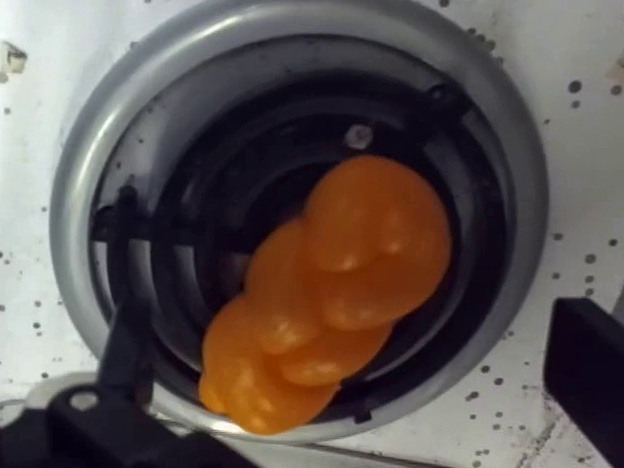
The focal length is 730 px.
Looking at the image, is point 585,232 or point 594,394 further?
point 585,232

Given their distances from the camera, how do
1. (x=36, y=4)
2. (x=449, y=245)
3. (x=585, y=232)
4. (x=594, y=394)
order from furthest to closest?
(x=585, y=232), (x=449, y=245), (x=36, y=4), (x=594, y=394)

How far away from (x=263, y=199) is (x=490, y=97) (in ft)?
0.21

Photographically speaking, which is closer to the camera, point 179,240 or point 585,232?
point 179,240

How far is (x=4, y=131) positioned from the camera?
18.7 centimetres

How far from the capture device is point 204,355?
0.20m

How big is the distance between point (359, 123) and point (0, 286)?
0.11 metres

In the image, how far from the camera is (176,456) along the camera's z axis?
0.09 meters

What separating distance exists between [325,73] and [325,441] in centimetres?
12.3

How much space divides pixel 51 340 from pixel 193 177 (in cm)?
7.1

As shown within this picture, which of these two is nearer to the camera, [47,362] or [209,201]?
[209,201]

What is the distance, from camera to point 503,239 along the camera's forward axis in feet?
0.67

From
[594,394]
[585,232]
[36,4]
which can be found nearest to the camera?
[594,394]

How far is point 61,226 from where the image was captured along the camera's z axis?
0.630ft

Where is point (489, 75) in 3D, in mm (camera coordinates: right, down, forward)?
(44, -40, 192)

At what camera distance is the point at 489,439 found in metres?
0.25

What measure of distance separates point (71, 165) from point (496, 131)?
11.1cm

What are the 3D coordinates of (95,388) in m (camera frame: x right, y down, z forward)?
(-0.034, 0.025, 0.113)

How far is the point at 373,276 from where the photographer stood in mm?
182

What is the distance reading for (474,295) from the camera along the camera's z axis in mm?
211

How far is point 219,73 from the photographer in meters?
0.18

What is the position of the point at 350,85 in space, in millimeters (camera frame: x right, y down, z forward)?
(9, -36, 183)

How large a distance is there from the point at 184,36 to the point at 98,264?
0.218ft
